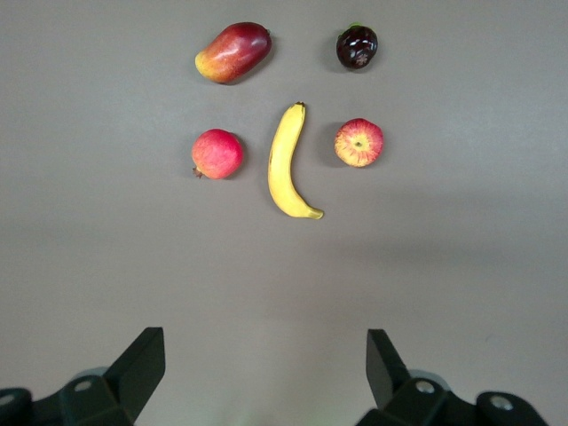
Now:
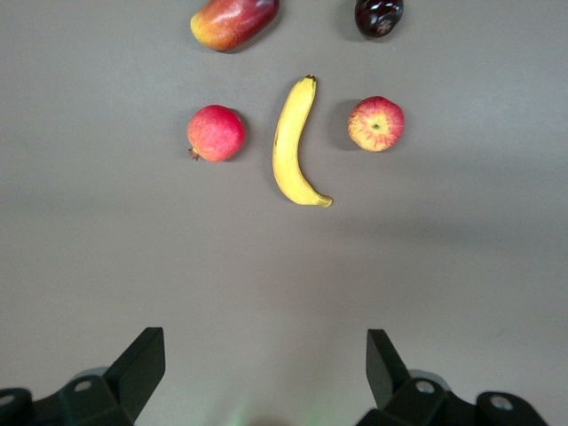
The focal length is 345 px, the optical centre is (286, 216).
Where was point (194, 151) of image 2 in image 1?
[198, 169]
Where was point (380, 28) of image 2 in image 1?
[358, 61]
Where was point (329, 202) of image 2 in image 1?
[320, 215]
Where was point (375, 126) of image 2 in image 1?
[358, 144]
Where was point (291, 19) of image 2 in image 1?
[282, 54]
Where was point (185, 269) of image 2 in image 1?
[189, 280]
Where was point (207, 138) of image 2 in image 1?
[209, 157]
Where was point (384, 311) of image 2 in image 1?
[376, 317]
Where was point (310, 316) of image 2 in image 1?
[306, 323]
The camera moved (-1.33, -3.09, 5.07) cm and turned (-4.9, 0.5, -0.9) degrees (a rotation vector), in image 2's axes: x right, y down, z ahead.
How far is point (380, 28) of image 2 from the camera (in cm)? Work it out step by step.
Same point in image 1: (358, 61)
Lens distortion: small
Corrected for the turn = (358, 61) rotated by (4.9, -0.5, 0.9) degrees = (361, 26)
Disparity in x = 361 - 380 = -19 px
Pixels from centre = 361 - 286 = 75 px
Depth = (focal length * move right - pixels from centre * move ahead) / disparity = (345 * (-1.33) - 75 * 5.07) / (-19) = (-458.85 - 380.25) / (-19) = -839.1 / (-19) = 44.2 cm
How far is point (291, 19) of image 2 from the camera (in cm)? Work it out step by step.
Same point in image 1: (282, 54)
Lens distortion: small
Corrected for the turn = (282, 54) rotated by (4.9, -0.5, 0.9) degrees = (282, 16)
Disparity in x = 282 - 291 = -9 px, too small to triangulate
Estimated depth ~ 47.9 cm
